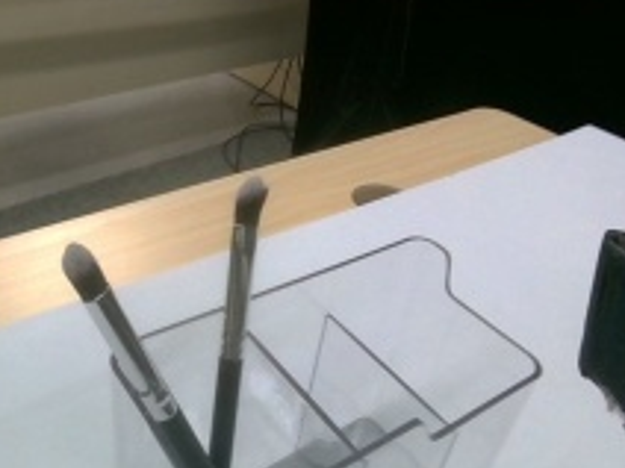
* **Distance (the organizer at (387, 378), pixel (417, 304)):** 0.04 metres
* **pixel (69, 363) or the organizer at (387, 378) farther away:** Pixel (69, 363)
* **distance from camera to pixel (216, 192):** 0.47 metres
